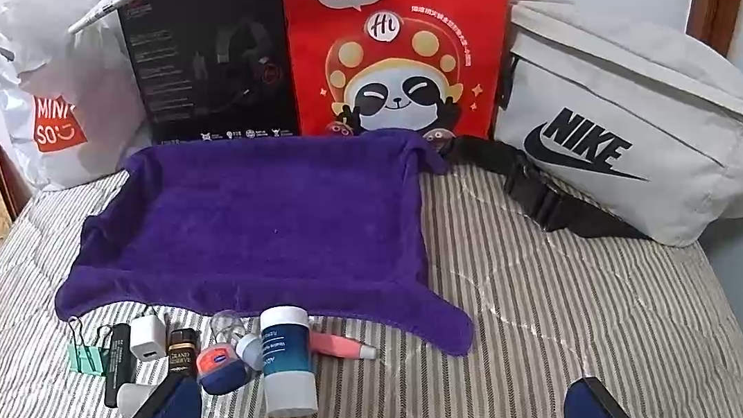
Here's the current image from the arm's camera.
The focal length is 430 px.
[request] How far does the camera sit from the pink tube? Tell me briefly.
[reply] It's roughly 319 millimeters from the lens.
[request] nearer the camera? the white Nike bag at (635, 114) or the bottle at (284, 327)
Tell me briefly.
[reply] The bottle is closer.
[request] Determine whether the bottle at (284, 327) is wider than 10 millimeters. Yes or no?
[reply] Yes.
